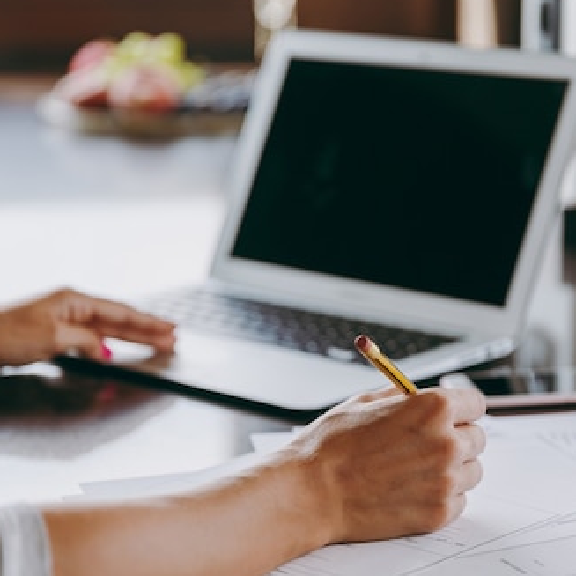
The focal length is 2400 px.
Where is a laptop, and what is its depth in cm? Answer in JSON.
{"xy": [376, 217], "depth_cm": 177.2}
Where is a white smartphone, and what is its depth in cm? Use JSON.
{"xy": [559, 386], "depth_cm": 158.9}
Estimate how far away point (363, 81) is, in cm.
181.1
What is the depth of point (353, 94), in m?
1.812
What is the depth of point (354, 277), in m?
1.772
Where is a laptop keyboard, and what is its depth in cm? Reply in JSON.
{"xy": [289, 326], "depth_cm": 172.6}
